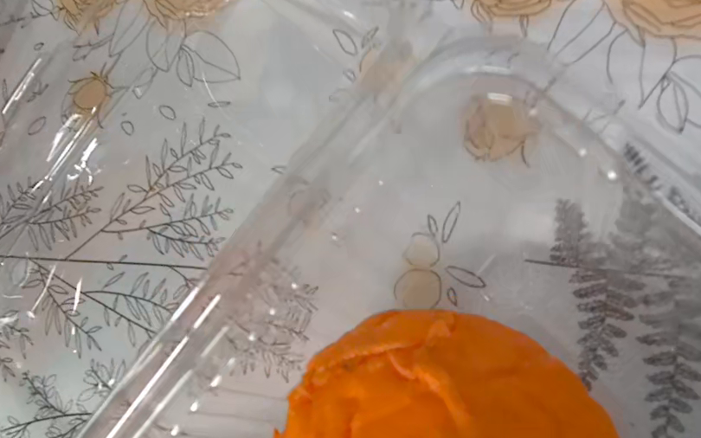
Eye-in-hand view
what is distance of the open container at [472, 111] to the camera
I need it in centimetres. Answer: It's roughly 16.0 centimetres from the lens.
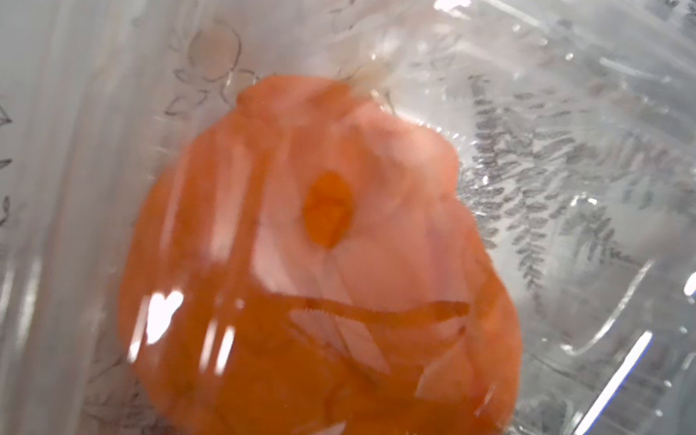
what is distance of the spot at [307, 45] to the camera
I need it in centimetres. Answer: It's roughly 12.3 centimetres from the lens.
